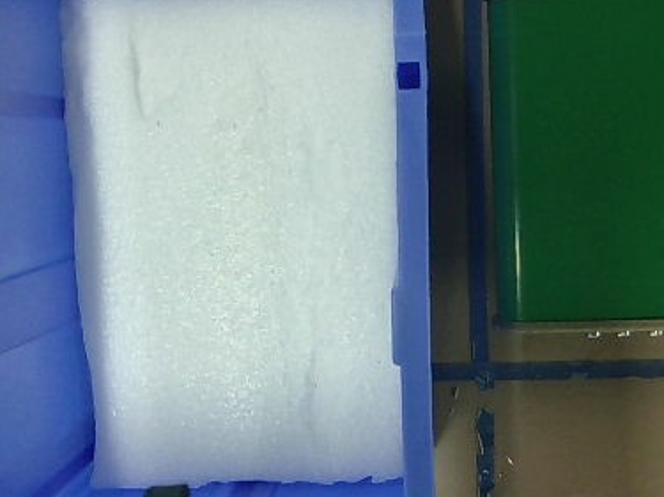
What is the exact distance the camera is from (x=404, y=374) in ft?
1.031

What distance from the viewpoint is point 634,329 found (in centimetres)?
36.9

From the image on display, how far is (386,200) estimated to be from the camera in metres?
0.414

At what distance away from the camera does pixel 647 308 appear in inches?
14.43

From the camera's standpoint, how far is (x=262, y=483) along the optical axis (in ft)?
1.450

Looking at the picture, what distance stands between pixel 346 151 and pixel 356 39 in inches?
2.22

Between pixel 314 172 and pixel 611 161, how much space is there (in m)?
0.145

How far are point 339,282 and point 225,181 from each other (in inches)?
3.06

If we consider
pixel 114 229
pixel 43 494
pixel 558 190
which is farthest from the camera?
pixel 114 229

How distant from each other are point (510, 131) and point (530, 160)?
0.051ft

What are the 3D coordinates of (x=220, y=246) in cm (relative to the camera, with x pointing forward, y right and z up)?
(42.5, -5.7, 0.1)

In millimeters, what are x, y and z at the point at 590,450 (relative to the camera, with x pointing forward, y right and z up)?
(451, 142, -111)

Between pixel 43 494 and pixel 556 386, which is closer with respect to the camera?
pixel 43 494

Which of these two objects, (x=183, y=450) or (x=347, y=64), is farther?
(x=183, y=450)

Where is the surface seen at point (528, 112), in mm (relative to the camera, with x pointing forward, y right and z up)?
(363, 88, 61)

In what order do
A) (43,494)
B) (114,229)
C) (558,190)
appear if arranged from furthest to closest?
(114,229), (43,494), (558,190)

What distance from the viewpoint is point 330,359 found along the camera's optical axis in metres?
0.425

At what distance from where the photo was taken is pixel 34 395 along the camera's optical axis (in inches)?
15.59

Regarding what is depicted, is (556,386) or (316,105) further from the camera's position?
(556,386)

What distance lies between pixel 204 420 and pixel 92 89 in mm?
180

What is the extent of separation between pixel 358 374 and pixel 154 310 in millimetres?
110

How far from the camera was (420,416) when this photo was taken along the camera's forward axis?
0.315 m

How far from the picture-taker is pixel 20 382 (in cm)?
38.5
